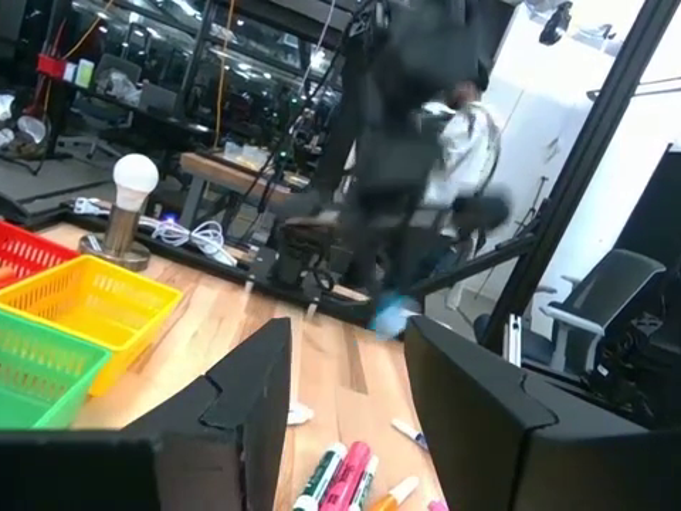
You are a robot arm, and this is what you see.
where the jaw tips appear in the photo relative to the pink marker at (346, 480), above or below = above
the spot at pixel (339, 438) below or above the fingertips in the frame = below
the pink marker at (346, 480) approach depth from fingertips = 19.0 centimeters
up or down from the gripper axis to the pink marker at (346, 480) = down
